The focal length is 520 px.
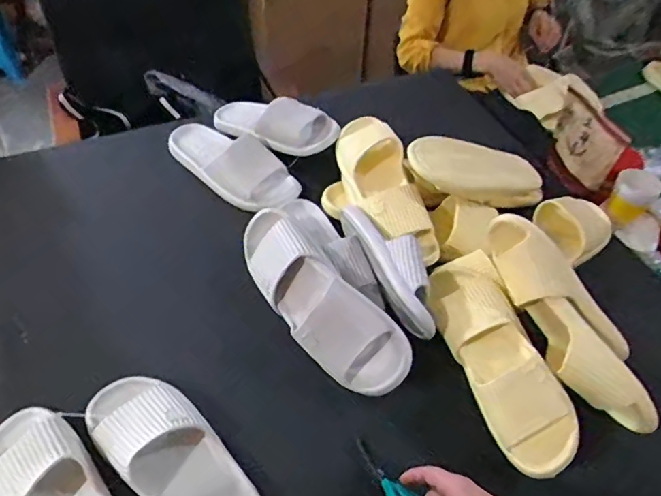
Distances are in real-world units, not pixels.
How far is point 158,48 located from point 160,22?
68 millimetres

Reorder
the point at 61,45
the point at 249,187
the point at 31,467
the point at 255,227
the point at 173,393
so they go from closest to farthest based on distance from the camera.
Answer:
the point at 31,467 → the point at 173,393 → the point at 255,227 → the point at 249,187 → the point at 61,45

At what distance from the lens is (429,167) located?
84.8 centimetres

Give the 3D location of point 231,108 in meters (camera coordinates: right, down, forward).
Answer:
(-0.212, -0.298, 1.107)

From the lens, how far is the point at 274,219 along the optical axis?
2.643 feet

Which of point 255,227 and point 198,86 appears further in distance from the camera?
point 198,86

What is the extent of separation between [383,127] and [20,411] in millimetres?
719

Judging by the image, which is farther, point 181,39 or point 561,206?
point 181,39

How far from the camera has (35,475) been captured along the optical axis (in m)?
0.57

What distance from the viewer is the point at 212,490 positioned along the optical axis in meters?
0.60

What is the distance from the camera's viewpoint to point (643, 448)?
0.64m

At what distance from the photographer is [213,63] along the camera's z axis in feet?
4.74

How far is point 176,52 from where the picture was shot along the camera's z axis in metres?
1.42

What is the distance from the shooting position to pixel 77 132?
1.36 m

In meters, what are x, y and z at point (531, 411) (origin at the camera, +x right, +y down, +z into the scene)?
(0.237, 0.193, 0.611)

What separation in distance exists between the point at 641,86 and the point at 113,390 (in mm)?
1585

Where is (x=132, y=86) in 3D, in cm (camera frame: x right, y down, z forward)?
(-55.1, -45.0, 144.2)

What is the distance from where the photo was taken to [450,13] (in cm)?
183.8

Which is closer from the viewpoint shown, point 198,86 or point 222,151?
point 222,151

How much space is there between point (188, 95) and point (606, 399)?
1.25 metres

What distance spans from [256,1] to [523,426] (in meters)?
2.26

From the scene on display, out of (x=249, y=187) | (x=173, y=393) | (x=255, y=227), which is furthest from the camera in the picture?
(x=249, y=187)

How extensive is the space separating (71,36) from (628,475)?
60.12 inches
